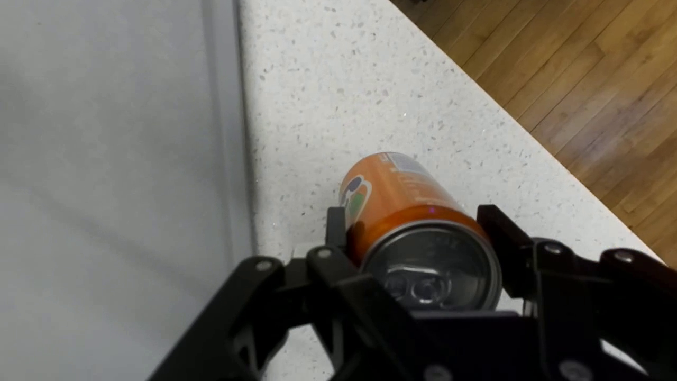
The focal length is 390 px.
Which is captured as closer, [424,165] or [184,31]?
[184,31]

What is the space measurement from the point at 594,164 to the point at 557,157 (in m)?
0.130

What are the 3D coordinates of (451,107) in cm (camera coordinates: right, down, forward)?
(6.8, -4.9, 23.8)

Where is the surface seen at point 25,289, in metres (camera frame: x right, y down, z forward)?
(-0.213, 0.070, 0.260)

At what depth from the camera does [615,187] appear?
1.239 metres

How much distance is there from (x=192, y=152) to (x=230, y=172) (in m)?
0.030

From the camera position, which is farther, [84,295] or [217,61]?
[84,295]

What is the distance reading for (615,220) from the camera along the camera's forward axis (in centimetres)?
27.2

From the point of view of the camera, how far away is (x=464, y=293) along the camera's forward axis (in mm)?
141

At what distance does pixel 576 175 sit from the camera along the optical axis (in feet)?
3.992

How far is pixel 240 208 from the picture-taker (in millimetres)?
235

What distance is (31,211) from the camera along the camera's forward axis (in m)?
0.242

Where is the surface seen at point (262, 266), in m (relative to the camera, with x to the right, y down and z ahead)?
(-0.024, 0.024, 0.116)

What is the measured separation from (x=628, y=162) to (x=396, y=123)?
1303mm

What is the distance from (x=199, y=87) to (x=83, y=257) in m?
0.140

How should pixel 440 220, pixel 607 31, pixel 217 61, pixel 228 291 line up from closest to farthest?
pixel 228 291 → pixel 440 220 → pixel 217 61 → pixel 607 31

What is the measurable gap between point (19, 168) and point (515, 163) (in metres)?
0.308

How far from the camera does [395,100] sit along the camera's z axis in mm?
234

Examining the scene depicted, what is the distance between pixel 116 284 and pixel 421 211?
0.230 metres

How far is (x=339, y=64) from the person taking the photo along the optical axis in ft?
0.740

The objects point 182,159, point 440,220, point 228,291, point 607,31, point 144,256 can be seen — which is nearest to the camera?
point 228,291

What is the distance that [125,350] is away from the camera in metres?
0.283

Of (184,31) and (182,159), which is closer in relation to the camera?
(184,31)
